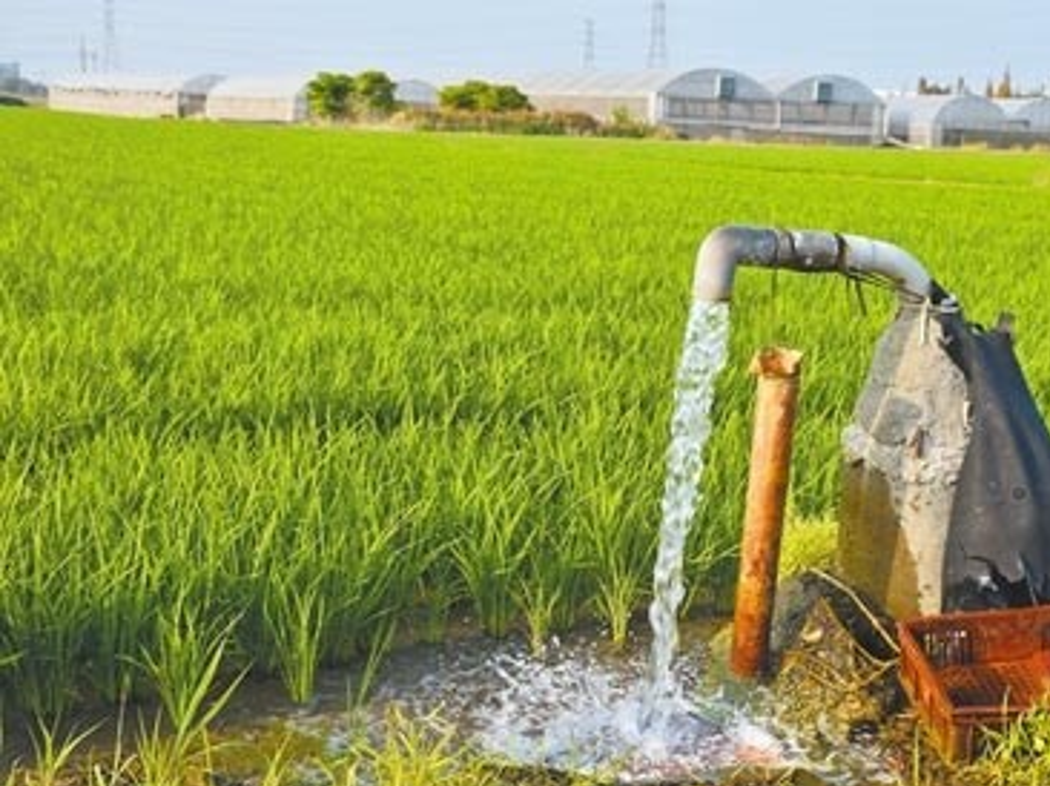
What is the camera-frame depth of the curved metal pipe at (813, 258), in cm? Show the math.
Edge pixels: (692, 277), (930, 275)
Actual size across the line of sight ≈ 37.7 cm
Size in the image = sqrt((930 - 692)^2 + (277 - 275)^2) = 238 px
Focal length ≈ 1510 px
Depth = focal length * actual size / size in the image = 1510 * 37.7 / 238 = 239.2 cm
